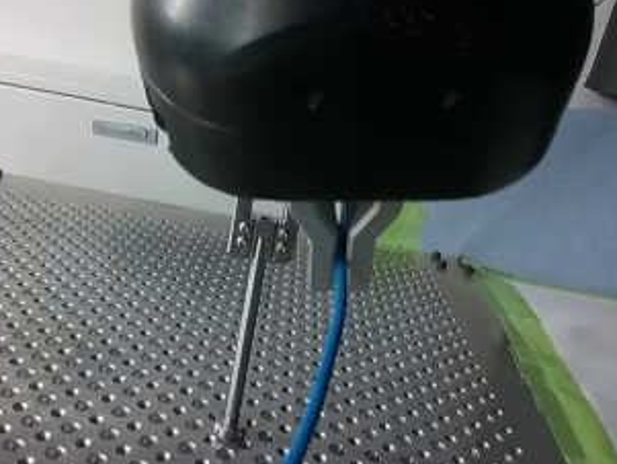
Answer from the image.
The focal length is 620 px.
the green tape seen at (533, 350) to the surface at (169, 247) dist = 13 inches.
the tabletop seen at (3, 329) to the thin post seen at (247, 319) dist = 7 inches.
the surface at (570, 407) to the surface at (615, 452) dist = 2 inches.
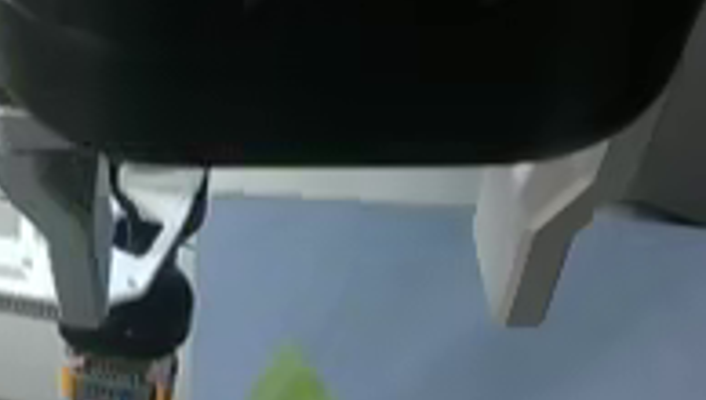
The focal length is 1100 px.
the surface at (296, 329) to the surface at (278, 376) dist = 12 inches.
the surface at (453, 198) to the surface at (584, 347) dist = 11 inches.
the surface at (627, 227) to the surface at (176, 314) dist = 32 inches.
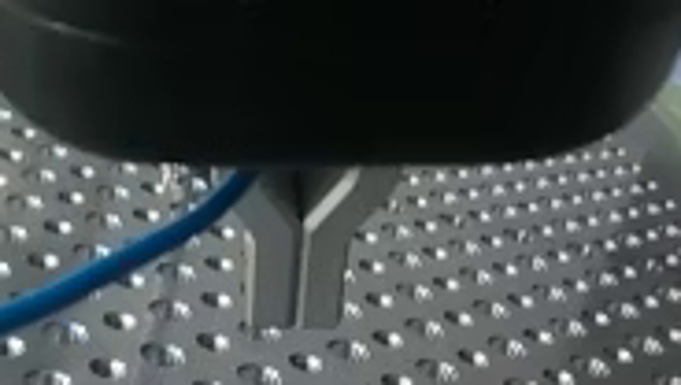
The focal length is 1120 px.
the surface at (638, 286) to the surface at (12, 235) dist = 7 inches.
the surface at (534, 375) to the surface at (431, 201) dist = 4 inches.
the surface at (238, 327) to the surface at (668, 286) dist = 6 inches.
